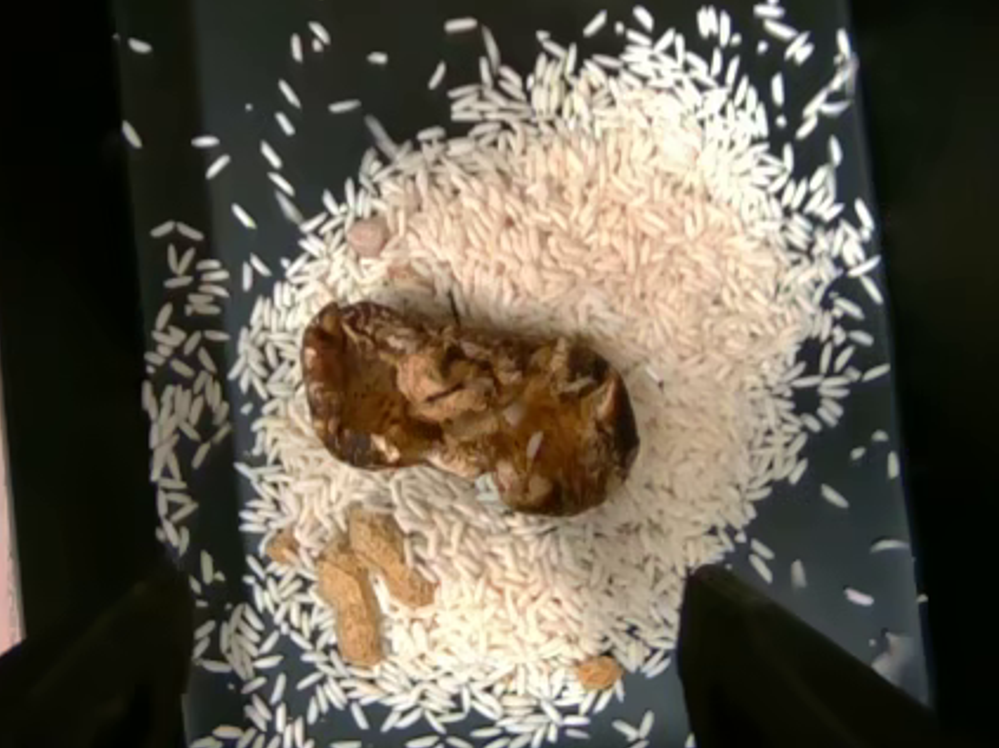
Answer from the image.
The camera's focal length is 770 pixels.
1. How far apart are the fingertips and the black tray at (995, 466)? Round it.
Approx. 5 inches.
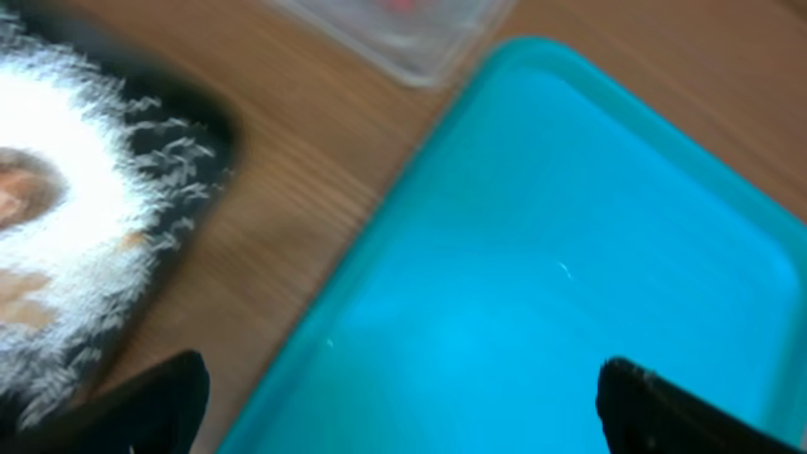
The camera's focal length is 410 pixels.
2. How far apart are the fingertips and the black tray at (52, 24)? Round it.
Approx. 11 inches.
